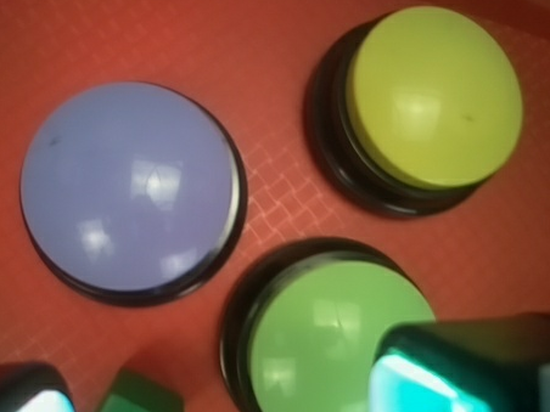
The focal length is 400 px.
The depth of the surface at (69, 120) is 4.9 inches.
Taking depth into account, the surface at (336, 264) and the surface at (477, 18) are 5.9 inches apart.
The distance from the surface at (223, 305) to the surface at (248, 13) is 4.9 inches.
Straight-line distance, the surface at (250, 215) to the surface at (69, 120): 3.1 inches.
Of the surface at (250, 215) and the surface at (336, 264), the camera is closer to the surface at (336, 264).
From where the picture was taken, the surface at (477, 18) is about 8.0 inches away.
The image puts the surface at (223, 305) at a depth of 6.4 inches.
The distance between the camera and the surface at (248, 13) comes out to 6.9 inches.
